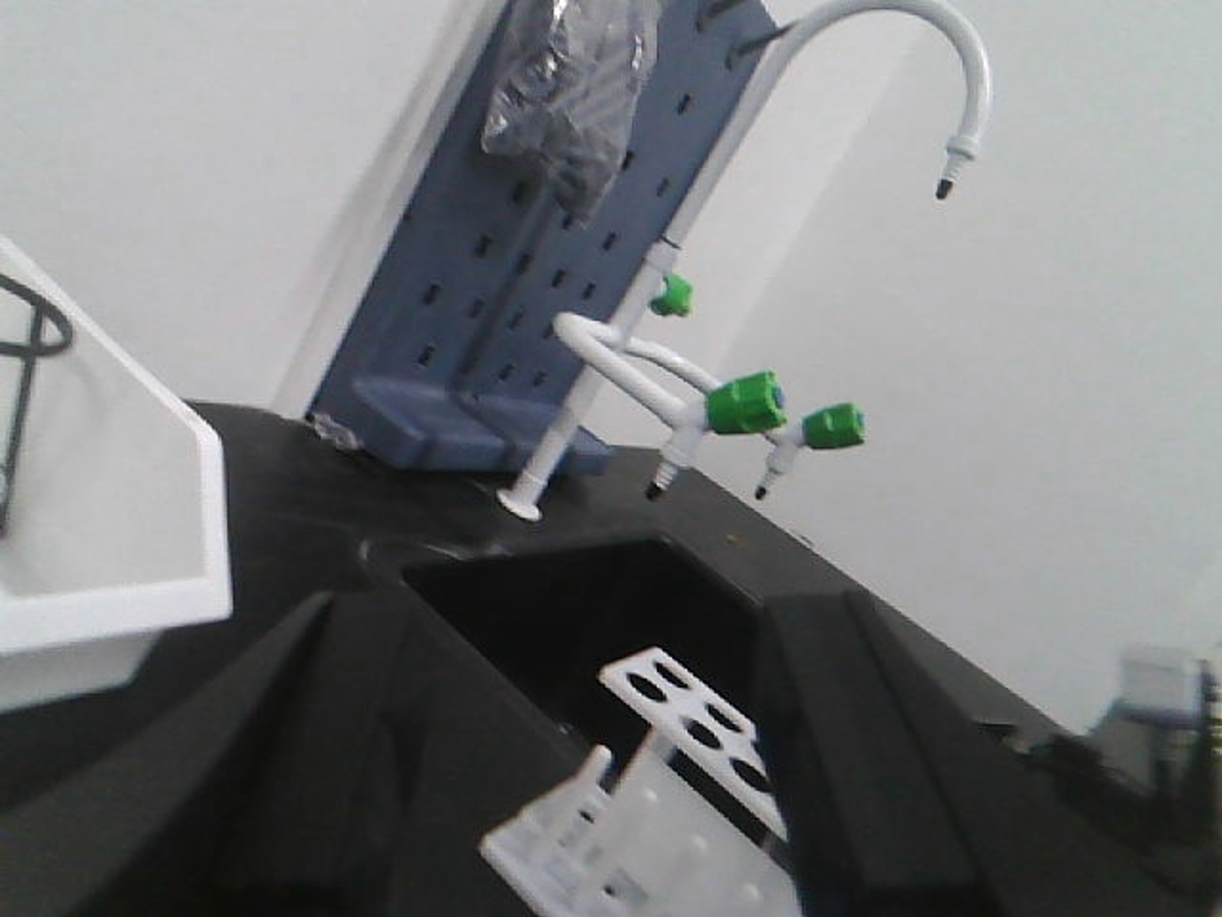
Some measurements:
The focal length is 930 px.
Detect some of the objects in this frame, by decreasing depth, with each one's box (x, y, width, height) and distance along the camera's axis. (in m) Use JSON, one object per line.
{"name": "blue pegboard drying rack", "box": [311, 0, 464, 470], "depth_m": 0.896}
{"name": "black sink", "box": [403, 541, 357, 219], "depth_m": 0.815}
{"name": "white lab faucet", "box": [498, 0, 493, 522], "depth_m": 0.793}
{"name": "clear plastic bag", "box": [481, 0, 185, 222], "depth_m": 0.720}
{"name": "white lab faucet", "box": [554, 313, 231, 188], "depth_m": 0.652}
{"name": "white plastic tray", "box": [0, 237, 231, 474], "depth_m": 0.410}

